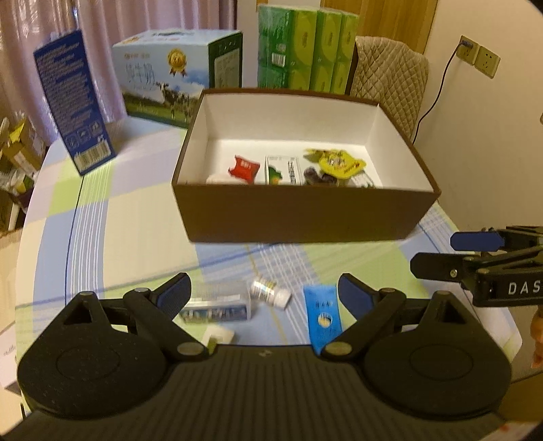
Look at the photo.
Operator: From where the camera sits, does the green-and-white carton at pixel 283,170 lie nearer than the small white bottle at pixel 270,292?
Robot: no
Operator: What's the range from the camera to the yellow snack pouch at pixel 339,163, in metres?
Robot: around 0.433 m
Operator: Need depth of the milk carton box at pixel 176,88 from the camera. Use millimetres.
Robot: around 441 mm
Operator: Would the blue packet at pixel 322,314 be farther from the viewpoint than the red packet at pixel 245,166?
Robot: no
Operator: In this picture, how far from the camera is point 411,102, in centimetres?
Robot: around 79.3 cm
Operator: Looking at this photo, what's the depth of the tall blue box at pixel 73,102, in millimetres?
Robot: around 311 mm
